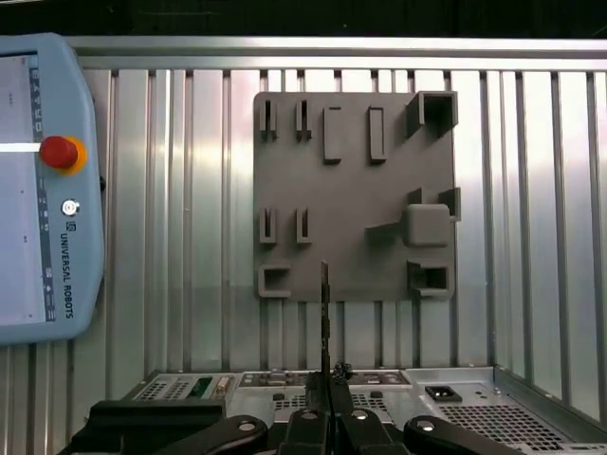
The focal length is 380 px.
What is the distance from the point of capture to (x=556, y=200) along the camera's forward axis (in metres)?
0.401

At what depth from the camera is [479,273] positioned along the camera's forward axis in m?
0.395

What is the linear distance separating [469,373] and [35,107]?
0.500 m

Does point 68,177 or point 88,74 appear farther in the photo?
point 88,74

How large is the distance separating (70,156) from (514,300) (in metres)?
0.459

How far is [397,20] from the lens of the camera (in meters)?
1.205

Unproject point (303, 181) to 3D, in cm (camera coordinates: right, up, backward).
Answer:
(0.1, 5.2, -38.6)

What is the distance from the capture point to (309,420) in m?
0.108

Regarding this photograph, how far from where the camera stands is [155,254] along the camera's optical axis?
0.387m

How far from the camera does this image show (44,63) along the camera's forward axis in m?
0.353

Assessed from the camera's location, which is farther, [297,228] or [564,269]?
[564,269]

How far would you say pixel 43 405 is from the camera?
37.4cm

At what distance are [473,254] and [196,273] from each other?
0.290 meters

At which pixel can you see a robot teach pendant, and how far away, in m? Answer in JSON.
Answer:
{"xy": [43, 190], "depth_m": 0.353}

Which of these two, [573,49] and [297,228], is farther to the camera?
[573,49]

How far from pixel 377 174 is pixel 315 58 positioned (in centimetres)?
14.2

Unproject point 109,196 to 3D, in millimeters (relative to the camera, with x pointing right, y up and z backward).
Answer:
(-200, 38, -389)

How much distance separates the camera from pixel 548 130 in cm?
40.3
